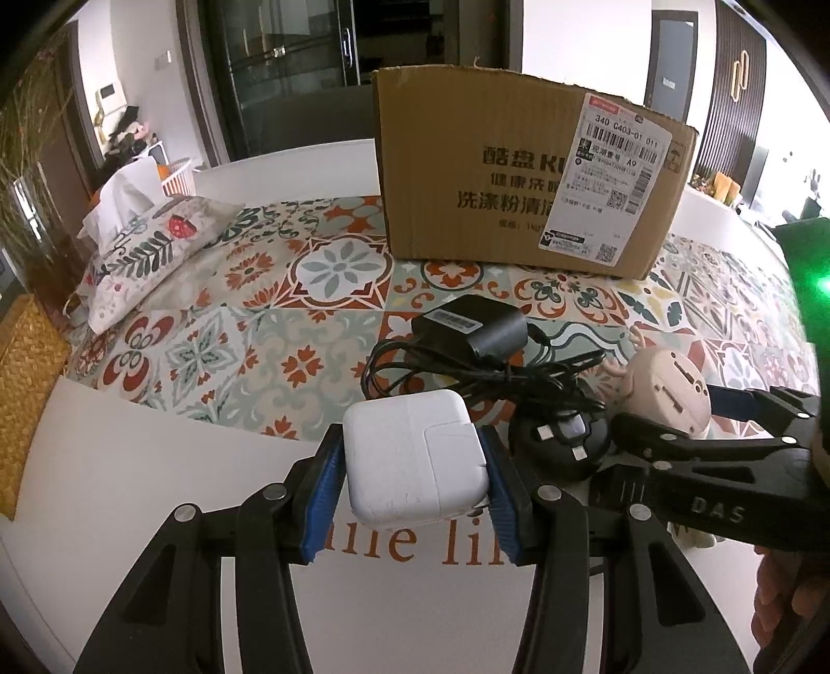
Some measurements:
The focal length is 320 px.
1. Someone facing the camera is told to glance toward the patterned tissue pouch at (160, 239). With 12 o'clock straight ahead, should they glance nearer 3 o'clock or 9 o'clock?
3 o'clock
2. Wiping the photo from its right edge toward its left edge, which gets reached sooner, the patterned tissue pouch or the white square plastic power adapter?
the white square plastic power adapter
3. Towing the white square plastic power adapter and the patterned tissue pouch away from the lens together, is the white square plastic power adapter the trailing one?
yes
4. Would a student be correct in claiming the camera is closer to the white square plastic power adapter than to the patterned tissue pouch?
yes
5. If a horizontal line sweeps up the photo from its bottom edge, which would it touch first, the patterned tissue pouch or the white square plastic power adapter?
the white square plastic power adapter
